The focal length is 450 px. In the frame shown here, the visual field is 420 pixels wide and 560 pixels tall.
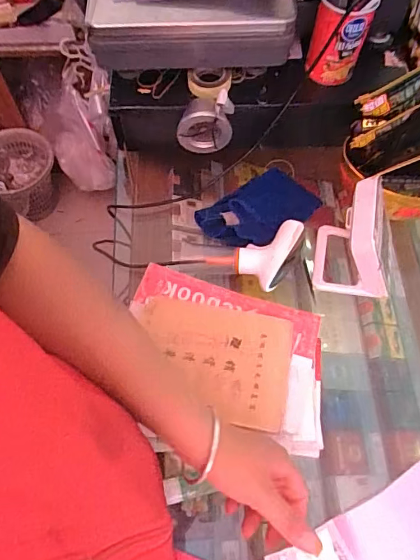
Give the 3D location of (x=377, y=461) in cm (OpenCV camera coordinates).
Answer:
(23.2, 25.1, 64.5)

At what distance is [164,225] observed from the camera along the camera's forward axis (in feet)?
2.270

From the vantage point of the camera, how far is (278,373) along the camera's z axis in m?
0.515

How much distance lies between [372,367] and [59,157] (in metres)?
1.256

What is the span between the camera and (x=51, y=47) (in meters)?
1.225

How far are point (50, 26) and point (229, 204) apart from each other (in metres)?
0.939

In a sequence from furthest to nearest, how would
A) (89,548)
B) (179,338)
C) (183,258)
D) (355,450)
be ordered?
(355,450) → (183,258) → (179,338) → (89,548)

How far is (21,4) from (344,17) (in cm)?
112.7

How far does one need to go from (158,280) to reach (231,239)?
0.395 ft

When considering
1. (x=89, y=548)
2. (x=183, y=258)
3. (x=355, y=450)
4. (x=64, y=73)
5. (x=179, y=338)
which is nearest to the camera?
(x=89, y=548)

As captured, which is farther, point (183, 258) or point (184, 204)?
point (184, 204)

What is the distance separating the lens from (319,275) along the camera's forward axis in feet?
1.987

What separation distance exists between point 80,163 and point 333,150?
41.78 inches

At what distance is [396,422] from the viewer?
74.3 cm

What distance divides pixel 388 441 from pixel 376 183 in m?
0.404

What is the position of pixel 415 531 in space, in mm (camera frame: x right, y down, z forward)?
(210, 257, 479)

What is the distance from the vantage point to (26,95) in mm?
1563

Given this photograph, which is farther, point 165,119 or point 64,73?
point 64,73

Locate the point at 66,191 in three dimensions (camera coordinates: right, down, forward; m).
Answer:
(-0.539, -0.332, 1.653)

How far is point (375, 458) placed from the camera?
2.124 feet

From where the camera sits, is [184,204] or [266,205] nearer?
[266,205]

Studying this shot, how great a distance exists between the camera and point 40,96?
5.070ft

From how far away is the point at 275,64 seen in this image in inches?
23.20
